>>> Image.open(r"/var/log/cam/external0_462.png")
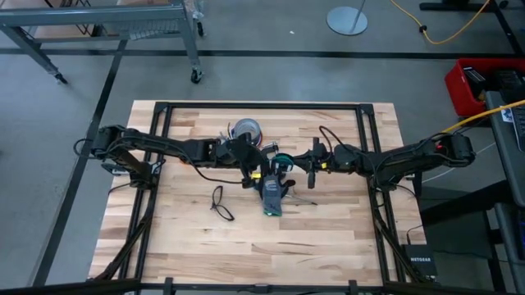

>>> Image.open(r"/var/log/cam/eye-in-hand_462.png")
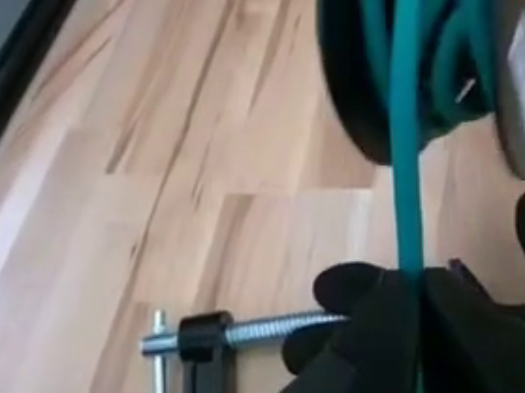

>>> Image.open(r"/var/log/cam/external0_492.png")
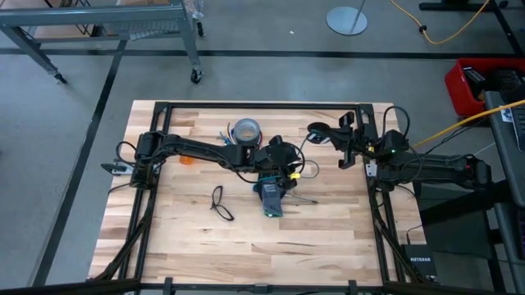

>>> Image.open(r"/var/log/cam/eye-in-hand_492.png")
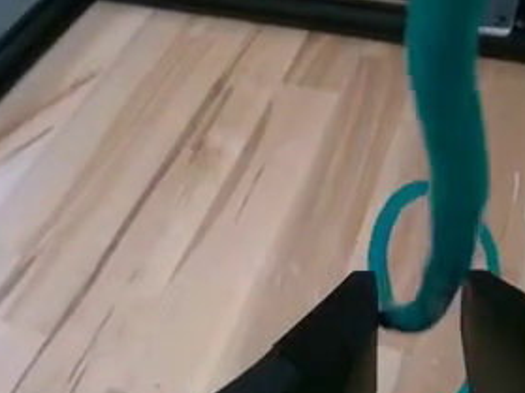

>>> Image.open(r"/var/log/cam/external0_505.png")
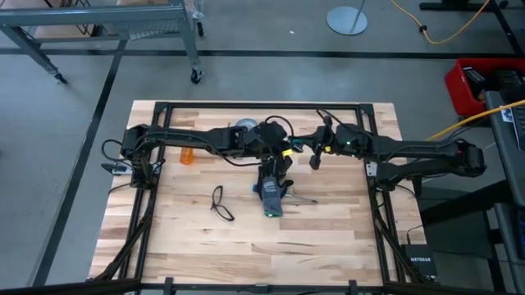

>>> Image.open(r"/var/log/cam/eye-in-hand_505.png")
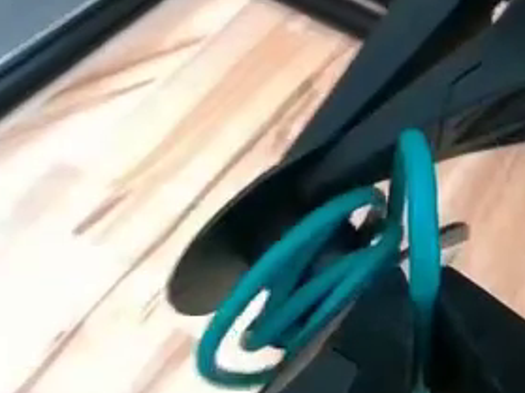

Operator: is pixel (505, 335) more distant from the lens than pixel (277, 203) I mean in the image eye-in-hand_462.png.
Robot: no
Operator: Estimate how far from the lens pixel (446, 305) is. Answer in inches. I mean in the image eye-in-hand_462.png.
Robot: 3.3 in
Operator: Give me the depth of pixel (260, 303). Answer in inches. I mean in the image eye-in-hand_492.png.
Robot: 12.3 in
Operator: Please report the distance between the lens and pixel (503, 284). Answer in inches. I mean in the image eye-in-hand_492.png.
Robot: 3.6 in
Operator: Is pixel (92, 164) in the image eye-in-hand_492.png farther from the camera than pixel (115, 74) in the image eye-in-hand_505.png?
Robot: no
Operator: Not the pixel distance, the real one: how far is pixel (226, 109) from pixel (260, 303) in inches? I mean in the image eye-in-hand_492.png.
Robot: 5.8 in
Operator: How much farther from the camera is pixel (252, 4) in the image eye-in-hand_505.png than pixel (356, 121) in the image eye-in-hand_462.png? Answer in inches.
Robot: 15.7 in
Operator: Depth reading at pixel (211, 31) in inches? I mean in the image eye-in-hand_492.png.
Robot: 18.3 in
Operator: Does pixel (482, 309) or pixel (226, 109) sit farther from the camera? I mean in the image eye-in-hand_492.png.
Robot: pixel (226, 109)
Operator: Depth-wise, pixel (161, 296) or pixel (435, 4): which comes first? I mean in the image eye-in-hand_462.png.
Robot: pixel (435, 4)
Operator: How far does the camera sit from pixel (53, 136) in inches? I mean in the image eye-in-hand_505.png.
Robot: 16.7 in
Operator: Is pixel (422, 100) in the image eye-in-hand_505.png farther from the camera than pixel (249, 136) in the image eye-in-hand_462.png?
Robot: no
